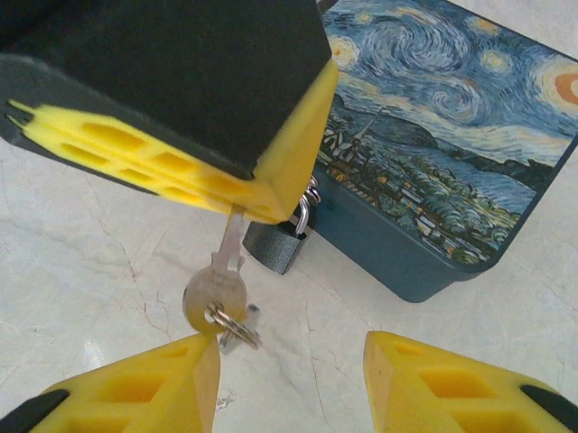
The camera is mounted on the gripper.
Q: distance from camera to the key near (215,292)? Tell me briefly.
A: Its depth is about 8.7 cm.
Q: Can you see whether the point at (379,251) or the starry-print box near (433,172) is farther from the camera? Tell me briefly.
A: The point at (379,251).
Q: How far is the point at (454,289) from me, looking through this camera? Tell me briefly.
A: I'd say 20.1 cm.
